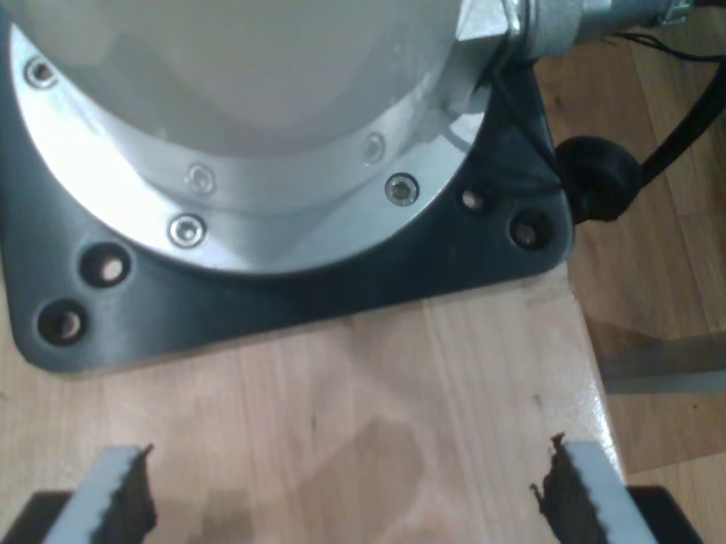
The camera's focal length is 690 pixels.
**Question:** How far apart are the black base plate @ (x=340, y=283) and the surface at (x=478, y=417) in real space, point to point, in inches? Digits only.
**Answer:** 2.0

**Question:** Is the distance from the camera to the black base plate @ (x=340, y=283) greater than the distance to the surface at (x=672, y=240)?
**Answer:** no

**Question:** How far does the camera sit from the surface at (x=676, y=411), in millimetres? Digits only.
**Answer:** 913

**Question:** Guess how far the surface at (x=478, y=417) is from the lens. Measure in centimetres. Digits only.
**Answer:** 18.4

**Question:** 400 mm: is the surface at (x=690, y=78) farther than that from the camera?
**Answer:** yes

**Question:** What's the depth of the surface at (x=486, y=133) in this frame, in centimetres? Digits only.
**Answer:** 18.9

